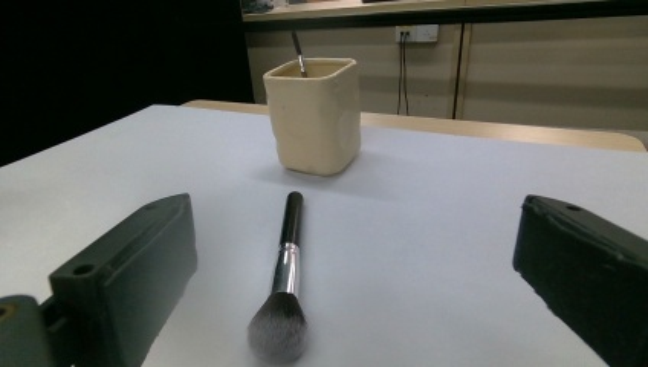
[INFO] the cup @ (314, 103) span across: 3.8 in.
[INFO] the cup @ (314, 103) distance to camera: 12.4 in.
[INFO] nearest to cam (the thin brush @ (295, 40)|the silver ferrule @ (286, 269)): The silver ferrule.
